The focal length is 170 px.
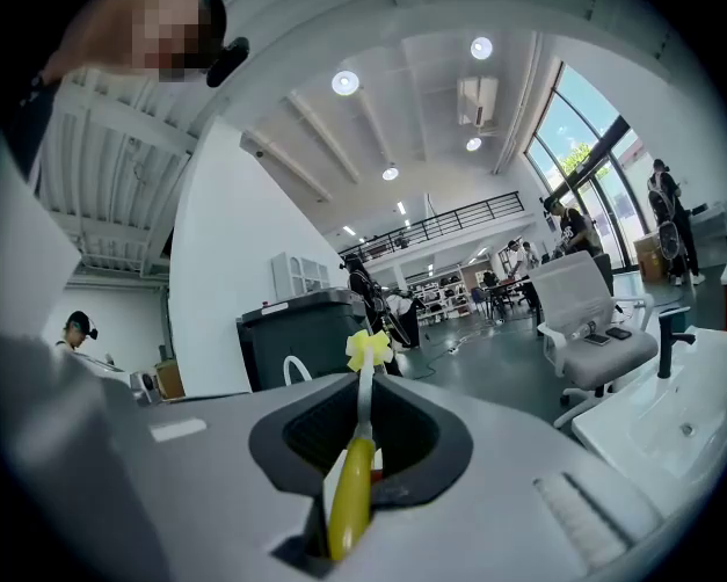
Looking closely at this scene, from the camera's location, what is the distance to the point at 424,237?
17.952 ft

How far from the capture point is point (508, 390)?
104.4 cm

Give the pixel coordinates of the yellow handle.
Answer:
(351, 506)

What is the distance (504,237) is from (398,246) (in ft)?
11.585

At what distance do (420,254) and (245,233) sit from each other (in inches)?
190.11

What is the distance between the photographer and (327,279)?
281.7 centimetres

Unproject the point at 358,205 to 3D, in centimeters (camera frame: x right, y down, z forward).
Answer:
(-17.2, -303.6, 585.9)

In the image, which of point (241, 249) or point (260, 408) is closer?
point (260, 408)

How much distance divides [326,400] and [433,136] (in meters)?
6.218

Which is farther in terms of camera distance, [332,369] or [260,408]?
[332,369]

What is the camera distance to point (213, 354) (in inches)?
21.50

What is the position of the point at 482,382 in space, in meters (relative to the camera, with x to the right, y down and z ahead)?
(1.101, 0.849, 1.329)

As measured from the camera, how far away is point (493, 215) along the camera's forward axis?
4325 mm

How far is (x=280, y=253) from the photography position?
2233mm

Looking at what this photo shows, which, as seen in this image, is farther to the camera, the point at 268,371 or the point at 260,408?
the point at 268,371

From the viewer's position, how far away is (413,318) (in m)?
3.302

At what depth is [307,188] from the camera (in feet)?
18.313

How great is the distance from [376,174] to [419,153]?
1584 mm
